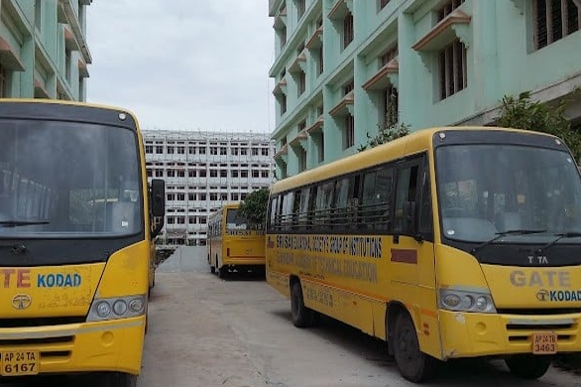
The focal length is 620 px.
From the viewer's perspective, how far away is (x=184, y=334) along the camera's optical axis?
10.6 meters

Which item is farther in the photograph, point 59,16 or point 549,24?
point 59,16

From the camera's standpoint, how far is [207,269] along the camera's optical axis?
105ft

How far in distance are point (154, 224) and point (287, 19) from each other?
30.9 meters

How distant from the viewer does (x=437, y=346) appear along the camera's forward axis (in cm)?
637

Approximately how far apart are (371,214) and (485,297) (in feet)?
7.79

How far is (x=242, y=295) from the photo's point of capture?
18076 mm

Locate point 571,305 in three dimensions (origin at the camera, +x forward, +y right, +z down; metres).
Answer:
(6.41, 2.85, 1.13)

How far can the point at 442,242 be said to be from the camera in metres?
6.40

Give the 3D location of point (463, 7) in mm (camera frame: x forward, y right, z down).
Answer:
(14902, 4102, -4414)

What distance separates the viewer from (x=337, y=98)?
2761 cm

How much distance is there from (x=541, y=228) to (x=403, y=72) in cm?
1197

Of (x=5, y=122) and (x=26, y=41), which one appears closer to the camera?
(x=5, y=122)

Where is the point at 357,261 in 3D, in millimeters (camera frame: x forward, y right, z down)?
(8703, 933, 950)

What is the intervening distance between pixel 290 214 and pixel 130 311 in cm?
718

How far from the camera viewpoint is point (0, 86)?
1648cm

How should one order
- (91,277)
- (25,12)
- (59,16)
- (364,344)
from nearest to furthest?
(91,277) → (364,344) → (25,12) → (59,16)

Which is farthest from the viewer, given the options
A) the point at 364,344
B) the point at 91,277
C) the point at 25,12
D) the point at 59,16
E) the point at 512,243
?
the point at 59,16

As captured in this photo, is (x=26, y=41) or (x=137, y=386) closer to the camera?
(x=137, y=386)

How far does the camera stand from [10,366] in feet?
16.1

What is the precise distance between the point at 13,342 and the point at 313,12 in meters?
27.4

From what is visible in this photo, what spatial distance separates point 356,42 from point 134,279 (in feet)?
63.1

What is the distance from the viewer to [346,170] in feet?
31.1
